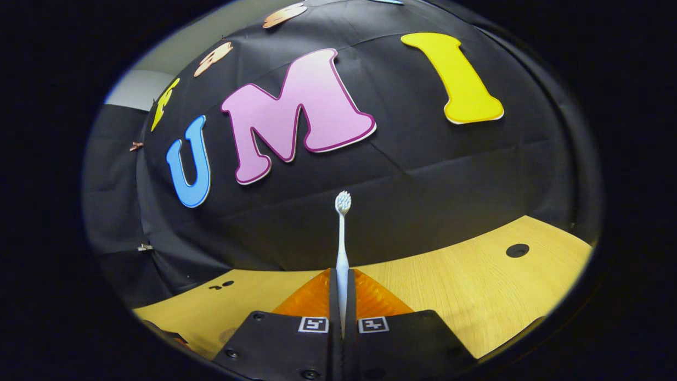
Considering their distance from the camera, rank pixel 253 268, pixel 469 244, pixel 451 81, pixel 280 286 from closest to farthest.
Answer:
pixel 451 81, pixel 469 244, pixel 280 286, pixel 253 268

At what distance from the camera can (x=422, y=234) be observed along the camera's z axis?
354 mm

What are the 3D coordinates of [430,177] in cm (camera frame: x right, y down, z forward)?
(18.2, -3.1, 31.6)

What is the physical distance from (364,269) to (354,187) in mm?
236

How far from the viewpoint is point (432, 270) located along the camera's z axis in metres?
0.280

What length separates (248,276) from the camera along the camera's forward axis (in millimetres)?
527

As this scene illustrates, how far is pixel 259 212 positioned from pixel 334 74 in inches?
16.73

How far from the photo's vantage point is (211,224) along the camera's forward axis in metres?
0.508

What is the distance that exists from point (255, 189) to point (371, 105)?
351 mm

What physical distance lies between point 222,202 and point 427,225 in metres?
0.562

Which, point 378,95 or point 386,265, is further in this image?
point 386,265

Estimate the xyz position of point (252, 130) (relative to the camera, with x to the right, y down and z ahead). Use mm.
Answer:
(-211, -168, 374)

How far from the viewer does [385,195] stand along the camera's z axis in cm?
34.8

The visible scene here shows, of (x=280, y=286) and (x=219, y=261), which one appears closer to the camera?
(x=280, y=286)

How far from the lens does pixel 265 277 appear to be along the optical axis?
1.648 feet

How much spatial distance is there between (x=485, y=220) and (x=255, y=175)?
57.4 cm

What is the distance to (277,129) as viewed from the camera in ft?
1.180

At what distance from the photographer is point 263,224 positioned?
445 millimetres

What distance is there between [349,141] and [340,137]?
0.019m

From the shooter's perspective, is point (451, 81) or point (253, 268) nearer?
point (451, 81)

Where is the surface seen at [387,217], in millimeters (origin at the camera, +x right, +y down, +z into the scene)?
(103, 65, 360)

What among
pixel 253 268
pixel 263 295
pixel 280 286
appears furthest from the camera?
pixel 253 268

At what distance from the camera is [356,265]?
16.61 inches
